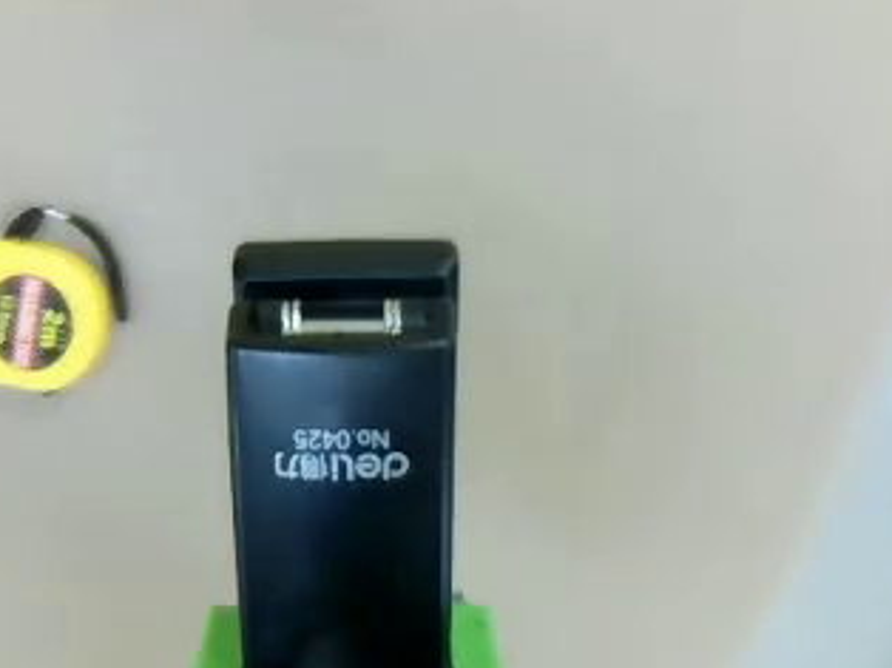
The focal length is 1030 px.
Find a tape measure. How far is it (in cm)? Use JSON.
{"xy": [44, 305], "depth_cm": 39.8}
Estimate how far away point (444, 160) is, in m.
0.404
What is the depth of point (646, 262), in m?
0.414
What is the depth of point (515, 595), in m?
0.450
